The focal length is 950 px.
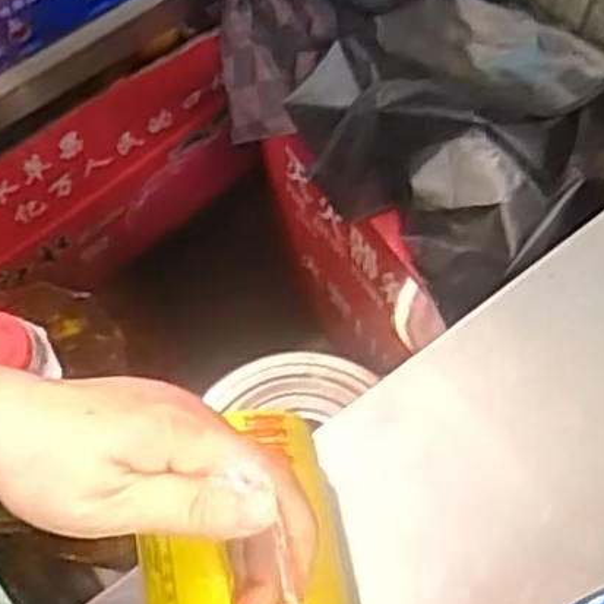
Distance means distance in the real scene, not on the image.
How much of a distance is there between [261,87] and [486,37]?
185mm

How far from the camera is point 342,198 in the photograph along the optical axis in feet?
2.401

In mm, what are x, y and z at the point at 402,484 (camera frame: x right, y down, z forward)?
(50, 90, 471)

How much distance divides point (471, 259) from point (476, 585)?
0.926ft

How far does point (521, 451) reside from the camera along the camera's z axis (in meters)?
0.473

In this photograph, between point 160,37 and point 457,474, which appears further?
point 160,37

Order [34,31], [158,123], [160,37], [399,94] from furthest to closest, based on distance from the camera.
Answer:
[158,123], [160,37], [34,31], [399,94]

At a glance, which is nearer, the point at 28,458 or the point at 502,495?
the point at 28,458

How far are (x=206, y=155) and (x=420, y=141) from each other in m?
0.450

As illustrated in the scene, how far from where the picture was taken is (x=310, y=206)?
37.31 inches

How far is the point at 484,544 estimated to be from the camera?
458 millimetres

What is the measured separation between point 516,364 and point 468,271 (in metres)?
0.201

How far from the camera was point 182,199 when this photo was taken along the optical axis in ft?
3.651

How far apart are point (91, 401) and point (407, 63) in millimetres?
405

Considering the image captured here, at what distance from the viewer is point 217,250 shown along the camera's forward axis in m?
1.155

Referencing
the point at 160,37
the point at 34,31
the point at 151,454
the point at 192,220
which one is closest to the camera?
the point at 151,454

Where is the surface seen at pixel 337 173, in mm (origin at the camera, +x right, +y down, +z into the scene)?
(26, -96, 707)

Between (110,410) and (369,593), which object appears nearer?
(110,410)

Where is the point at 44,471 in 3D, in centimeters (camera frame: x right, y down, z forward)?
(-8.5, 5.6, 31.4)

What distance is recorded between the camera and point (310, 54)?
2.374 ft

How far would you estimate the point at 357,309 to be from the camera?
39.72 inches

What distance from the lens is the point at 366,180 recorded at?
2.352 feet

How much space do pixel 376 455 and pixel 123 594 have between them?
0.453 ft
